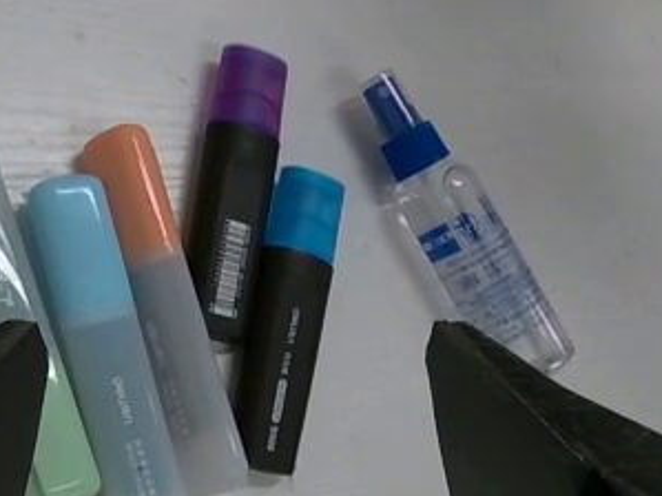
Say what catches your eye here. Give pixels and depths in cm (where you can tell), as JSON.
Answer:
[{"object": "dark blue-capped marker", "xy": [293, 313], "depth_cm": 29.1}, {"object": "clear blue-capped bottle", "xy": [466, 253]}]

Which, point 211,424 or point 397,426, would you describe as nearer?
point 211,424

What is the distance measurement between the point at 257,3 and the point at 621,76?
0.705ft

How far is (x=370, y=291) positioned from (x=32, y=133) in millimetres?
136

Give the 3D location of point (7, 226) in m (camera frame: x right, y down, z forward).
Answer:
(-0.094, -0.006, 0.247)

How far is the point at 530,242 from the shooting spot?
38.6cm

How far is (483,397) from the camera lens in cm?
11.5

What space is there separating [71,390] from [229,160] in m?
0.09

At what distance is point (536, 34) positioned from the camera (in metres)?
0.43

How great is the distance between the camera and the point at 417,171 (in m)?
0.33

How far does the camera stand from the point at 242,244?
0.949 ft

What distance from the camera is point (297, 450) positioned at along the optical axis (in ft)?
0.94

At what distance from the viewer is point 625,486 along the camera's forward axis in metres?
0.08

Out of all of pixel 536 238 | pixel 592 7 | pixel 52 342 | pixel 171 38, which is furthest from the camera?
pixel 592 7

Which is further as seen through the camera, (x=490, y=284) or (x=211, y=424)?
(x=490, y=284)

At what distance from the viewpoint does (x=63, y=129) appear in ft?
0.91

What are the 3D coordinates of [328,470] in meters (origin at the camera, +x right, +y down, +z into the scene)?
(-0.001, 0.077, 0.300)

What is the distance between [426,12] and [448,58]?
0.02 metres
